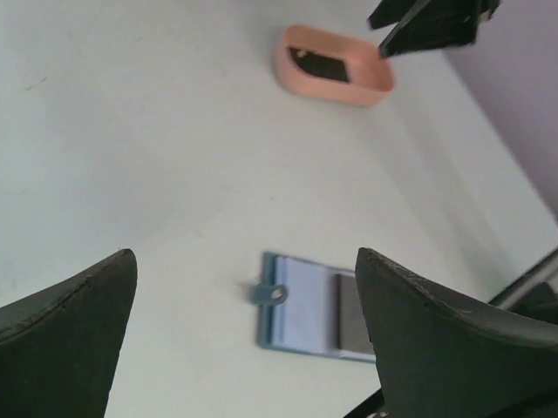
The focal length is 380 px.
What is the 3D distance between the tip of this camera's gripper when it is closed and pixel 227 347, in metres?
0.252

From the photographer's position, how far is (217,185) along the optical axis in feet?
1.416

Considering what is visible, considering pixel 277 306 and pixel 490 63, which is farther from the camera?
pixel 490 63

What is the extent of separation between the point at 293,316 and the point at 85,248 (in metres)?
0.220

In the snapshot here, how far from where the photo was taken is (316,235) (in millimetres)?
466

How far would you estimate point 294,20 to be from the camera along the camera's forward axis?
0.610 meters

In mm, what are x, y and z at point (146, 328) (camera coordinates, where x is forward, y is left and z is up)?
(341, 124, -112)

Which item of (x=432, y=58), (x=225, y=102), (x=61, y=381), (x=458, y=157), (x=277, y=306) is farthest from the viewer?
(x=432, y=58)

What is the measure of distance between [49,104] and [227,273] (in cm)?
26.3

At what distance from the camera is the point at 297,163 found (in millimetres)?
496

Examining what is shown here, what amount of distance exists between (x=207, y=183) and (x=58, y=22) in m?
0.262

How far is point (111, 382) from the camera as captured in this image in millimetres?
117

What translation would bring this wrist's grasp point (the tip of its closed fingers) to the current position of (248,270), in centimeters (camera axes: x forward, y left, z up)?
(26.0, 2.0, -4.9)

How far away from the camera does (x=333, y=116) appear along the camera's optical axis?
0.560 m

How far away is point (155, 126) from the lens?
0.424 meters

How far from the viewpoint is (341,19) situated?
2.192 ft

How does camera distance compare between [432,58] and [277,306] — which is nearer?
[277,306]

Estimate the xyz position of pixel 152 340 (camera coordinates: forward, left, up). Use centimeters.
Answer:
(33.8, 11.8, -12.3)

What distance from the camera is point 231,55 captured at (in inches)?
20.46

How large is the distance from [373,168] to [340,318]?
0.765ft

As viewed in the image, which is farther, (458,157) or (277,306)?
(458,157)

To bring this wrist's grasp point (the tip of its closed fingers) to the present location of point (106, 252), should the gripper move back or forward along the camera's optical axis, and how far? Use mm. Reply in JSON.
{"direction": "forward", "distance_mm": 201}

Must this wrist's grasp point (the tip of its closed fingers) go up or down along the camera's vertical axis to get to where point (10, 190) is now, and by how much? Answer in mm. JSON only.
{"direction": "up", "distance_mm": 36}

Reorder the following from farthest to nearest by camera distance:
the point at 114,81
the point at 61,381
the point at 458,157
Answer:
the point at 458,157 > the point at 114,81 > the point at 61,381

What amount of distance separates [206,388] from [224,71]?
389 millimetres

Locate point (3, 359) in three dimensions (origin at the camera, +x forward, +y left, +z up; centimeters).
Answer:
(6.4, 5.0, -2.8)

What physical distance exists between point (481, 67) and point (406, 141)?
32.3 centimetres
